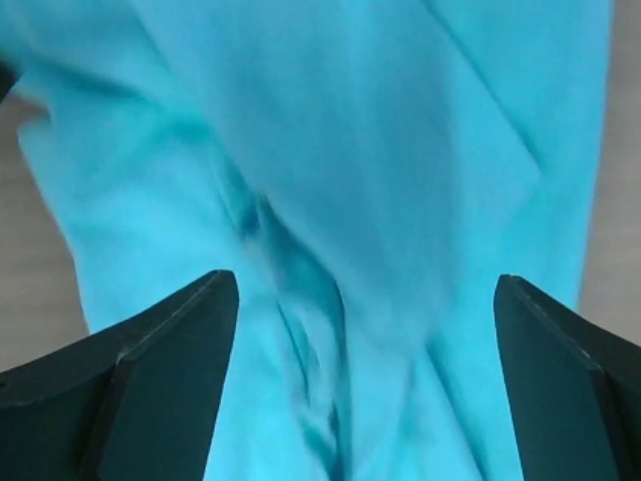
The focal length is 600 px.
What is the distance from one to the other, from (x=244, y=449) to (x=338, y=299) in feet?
0.255

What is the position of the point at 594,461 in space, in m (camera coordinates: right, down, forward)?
(0.039, 0.032, 0.082)

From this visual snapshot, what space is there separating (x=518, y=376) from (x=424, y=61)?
110 mm

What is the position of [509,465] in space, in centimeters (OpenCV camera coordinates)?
(7.3, 8.6, 22.6)

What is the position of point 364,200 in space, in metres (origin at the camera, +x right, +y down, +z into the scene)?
(0.016, -0.014, 0.207)

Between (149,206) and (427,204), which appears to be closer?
(427,204)

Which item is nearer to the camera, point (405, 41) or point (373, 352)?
point (405, 41)

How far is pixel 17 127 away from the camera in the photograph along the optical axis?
0.233 metres

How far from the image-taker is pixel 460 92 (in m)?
0.191

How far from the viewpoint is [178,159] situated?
220mm

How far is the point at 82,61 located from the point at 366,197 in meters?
0.111

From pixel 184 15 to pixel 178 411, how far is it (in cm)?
14.1

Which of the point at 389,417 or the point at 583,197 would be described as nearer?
the point at 583,197

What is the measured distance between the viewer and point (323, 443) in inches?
9.23

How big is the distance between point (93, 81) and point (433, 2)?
123 mm

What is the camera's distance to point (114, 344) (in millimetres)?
100

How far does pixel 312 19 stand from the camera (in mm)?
194

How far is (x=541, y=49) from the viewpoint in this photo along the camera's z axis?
0.605ft

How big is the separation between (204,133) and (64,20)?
2.42 inches

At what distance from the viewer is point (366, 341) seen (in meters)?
0.219

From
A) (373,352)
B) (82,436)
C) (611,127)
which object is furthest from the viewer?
(373,352)

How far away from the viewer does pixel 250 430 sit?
245mm

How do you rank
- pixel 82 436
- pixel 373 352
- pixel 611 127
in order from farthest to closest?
pixel 373 352
pixel 611 127
pixel 82 436
